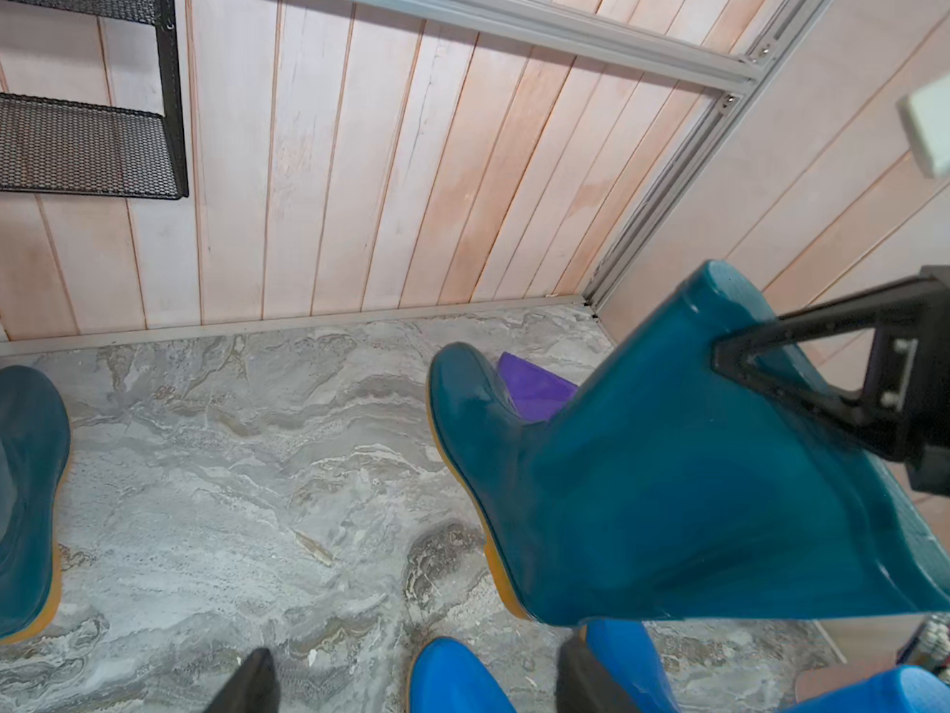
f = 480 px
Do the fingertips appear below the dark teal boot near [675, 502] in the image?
Yes.

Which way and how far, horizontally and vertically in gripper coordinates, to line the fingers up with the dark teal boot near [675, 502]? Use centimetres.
Shift 14.7 centimetres right and 9.0 centimetres down.

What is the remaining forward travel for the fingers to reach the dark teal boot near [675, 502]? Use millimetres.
The dark teal boot near [675, 502]: 155 millimetres.

